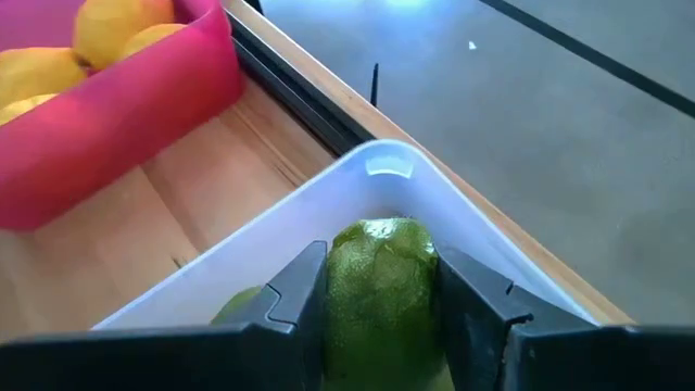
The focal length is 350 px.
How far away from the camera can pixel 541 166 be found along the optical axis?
1180 mm

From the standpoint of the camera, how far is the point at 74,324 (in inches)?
7.21

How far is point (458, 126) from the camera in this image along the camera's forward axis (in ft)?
4.187

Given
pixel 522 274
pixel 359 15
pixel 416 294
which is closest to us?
pixel 416 294

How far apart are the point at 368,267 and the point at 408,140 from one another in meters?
0.134

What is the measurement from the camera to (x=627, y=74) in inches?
52.39

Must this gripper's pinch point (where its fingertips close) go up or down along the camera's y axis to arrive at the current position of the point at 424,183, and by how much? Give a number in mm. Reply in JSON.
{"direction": "up", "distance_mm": 24}

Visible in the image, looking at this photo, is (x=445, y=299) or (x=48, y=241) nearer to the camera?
(x=445, y=299)

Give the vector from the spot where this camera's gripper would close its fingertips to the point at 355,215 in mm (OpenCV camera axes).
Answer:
(-10, -10, 52)

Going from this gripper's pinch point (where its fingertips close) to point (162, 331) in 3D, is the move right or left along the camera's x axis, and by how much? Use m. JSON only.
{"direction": "left", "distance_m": 0.030}

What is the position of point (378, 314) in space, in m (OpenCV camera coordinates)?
(0.006, 0.028, 0.084)

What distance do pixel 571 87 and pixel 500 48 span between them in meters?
0.317

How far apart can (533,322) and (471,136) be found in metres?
1.276

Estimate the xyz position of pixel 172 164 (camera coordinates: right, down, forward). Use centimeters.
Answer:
(-11.6, -2.0, 22.3)

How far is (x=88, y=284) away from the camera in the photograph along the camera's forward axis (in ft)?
0.630

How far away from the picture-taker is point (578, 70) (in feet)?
4.440

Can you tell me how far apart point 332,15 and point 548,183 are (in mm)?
1158

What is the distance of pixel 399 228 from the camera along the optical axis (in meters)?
0.097

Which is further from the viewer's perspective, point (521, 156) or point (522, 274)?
point (521, 156)

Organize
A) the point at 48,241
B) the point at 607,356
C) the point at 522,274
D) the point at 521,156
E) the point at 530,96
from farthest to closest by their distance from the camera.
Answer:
1. the point at 530,96
2. the point at 521,156
3. the point at 48,241
4. the point at 522,274
5. the point at 607,356

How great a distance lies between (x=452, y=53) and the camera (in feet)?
4.716

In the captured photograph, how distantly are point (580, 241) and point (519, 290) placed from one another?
1187 mm

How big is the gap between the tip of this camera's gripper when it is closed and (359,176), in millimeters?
48

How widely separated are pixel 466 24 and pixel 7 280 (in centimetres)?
167.5

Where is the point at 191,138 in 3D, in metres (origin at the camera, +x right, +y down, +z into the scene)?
(-0.107, -0.038, 0.232)

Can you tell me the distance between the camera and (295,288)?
72 millimetres

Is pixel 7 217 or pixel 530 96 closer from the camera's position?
pixel 7 217
